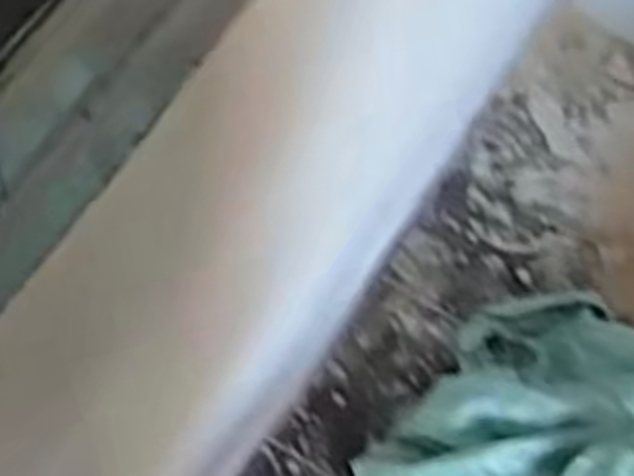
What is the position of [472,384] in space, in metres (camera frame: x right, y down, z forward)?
(0.196, 0.188, 1.523)

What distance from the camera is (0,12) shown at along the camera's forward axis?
456 millimetres

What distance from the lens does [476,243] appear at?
72.85 inches

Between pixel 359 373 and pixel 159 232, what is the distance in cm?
86.6

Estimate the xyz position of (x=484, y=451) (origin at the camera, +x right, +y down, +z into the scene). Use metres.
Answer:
(0.208, 0.267, 1.488)

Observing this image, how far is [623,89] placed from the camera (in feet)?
6.548

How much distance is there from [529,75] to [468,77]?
182mm

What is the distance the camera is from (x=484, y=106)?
1948 millimetres

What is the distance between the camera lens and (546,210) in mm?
1883

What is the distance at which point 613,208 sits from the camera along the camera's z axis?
6.292 ft

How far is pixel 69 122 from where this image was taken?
53.1 centimetres

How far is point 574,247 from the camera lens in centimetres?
184.4

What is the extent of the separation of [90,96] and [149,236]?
1.053ft

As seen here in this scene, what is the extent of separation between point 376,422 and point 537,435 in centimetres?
26.1

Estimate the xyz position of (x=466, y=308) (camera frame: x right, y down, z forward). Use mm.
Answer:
(216, 105, 1759)

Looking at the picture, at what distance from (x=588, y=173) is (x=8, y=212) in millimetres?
1507

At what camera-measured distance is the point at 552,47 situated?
204.6 centimetres
